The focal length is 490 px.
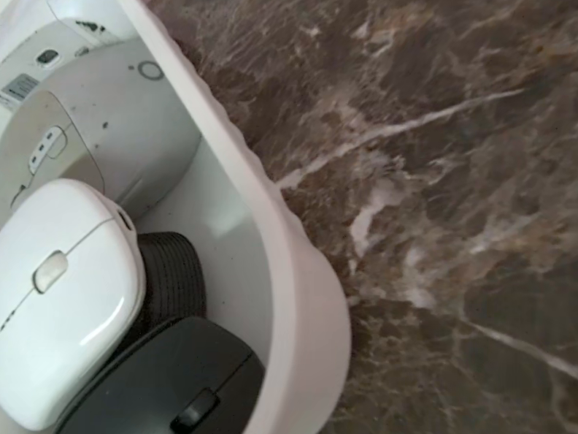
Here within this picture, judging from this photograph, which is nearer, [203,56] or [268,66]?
[268,66]

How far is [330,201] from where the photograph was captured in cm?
18.7

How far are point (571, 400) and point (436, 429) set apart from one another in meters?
0.04

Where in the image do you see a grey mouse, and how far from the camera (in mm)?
(95,145), 188 mm

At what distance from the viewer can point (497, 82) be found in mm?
168

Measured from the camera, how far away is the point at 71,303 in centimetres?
15.5

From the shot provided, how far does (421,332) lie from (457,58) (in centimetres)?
8.6

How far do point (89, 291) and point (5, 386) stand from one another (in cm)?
5.8

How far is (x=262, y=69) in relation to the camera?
0.22 meters

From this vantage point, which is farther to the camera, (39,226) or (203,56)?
(203,56)

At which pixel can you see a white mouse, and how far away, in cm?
(52, 299), 15.6 cm

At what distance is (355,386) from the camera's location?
164 millimetres

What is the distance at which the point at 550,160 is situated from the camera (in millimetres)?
155

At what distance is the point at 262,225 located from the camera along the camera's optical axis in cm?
11.7

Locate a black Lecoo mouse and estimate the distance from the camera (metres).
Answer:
(156, 433), 0.149 metres

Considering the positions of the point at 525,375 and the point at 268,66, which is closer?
the point at 525,375

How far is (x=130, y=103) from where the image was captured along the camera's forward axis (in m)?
0.20

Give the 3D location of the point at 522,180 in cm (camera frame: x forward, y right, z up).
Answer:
(15.7, 6.8, 0.9)

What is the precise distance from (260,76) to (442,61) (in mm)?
76

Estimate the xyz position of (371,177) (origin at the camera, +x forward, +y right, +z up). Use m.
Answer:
(0.181, 0.028, 0.012)
